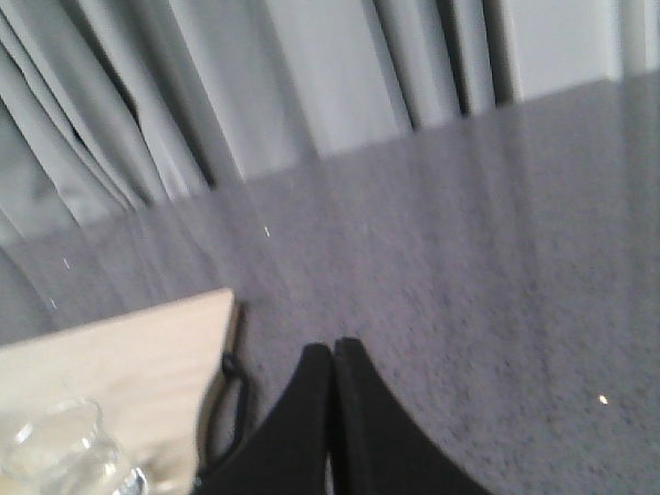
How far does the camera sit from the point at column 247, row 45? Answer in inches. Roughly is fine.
27 inches.
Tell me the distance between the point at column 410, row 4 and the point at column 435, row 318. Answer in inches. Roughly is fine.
18 inches.
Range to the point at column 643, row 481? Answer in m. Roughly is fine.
0.25 metres.
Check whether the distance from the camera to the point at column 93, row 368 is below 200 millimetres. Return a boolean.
False
